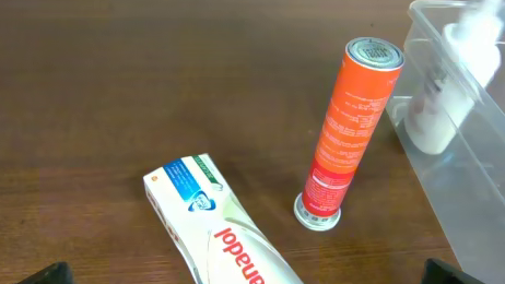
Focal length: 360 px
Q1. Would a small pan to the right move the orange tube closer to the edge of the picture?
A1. no

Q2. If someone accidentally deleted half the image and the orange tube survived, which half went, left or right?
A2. left

